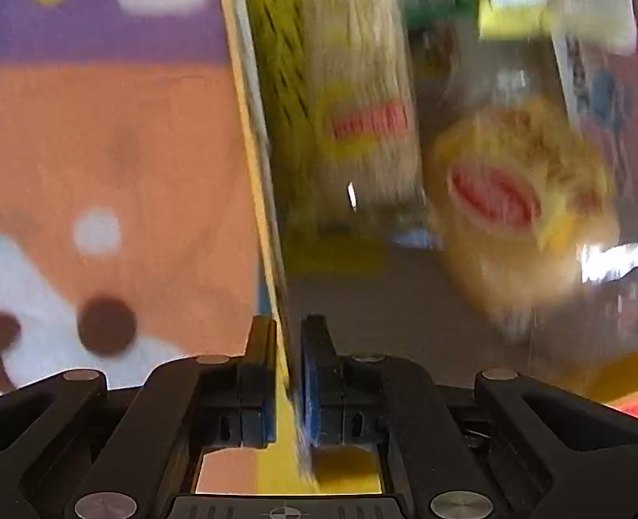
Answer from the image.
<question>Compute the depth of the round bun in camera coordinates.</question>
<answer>I'd say 15.2 cm.</answer>
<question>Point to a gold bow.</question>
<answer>This image doesn't seem to have a gold bow in it.</answer>
